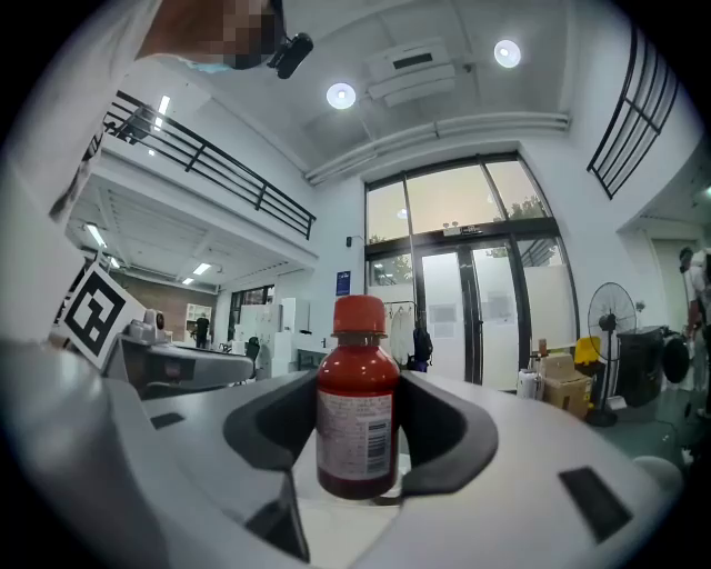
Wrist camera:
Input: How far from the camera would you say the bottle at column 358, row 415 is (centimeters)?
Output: Around 7.0 cm.
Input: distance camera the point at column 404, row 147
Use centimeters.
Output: Around 290.9 cm.
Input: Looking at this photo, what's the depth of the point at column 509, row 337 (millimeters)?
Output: Around 1905 mm.
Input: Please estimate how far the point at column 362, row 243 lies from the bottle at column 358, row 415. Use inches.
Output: Around 131.4 in.
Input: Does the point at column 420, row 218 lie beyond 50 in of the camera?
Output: Yes.
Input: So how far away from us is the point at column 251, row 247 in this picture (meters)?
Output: Around 2.486 m.
